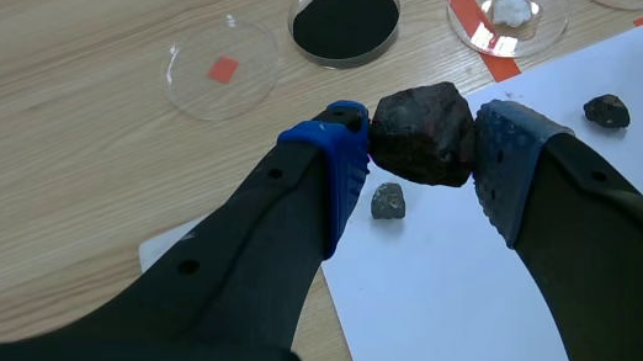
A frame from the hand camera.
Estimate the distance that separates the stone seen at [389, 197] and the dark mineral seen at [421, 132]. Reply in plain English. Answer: About 17.4 cm apart.
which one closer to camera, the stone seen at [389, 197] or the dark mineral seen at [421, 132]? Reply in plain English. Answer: The dark mineral is nearer the lens.
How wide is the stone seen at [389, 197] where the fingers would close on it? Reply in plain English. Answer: I'd estimate 1.9 cm.
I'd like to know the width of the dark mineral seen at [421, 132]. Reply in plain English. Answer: Approximately 3.0 cm.
